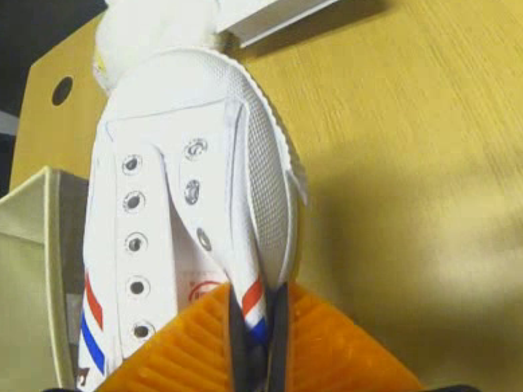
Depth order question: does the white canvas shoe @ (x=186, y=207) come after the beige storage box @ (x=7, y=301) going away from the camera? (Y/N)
N.
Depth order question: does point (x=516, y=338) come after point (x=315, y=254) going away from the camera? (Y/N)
N.
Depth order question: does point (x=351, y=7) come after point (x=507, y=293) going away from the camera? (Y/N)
Y.
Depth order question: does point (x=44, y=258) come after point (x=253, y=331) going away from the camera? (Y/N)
Y.
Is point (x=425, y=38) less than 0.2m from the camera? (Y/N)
N.
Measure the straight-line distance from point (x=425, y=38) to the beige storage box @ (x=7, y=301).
About 0.508m.
